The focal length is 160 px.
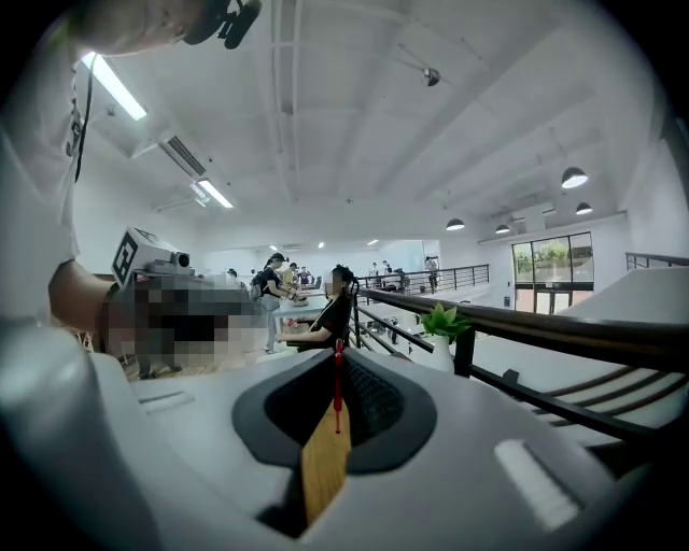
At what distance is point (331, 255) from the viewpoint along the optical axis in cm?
571.4

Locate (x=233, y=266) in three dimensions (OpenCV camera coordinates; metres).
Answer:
(-3.971, -0.244, 5.245)

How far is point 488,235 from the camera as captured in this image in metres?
5.76

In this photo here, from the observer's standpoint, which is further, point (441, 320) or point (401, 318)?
point (401, 318)

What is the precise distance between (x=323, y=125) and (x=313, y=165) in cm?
118.0

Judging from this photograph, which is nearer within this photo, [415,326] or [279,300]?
[279,300]

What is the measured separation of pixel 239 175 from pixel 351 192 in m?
3.25

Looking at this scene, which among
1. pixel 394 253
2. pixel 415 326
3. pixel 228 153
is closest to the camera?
pixel 228 153

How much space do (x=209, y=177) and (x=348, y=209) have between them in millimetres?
3942

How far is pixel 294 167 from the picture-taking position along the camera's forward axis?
323.2 cm

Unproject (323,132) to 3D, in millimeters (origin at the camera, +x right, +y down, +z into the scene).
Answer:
(-360, -2640, 2489)

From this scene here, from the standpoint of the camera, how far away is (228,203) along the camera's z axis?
3.23 meters

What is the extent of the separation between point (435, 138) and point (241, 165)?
4190 mm

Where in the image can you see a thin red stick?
(337, 387)

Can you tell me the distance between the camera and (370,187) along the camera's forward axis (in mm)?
4670

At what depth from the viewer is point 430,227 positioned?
17.918 ft

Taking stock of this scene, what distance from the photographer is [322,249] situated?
18.536 ft

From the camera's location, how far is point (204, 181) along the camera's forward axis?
2136mm
